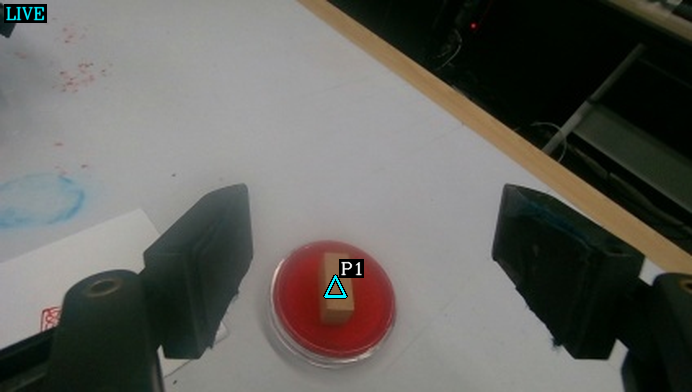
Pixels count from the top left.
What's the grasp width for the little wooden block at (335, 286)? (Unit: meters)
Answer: Measured across, the little wooden block at (335, 286) comes to 0.019 meters.
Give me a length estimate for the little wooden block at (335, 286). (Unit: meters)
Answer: The overall length of the little wooden block at (335, 286) works out to 0.040 meters.
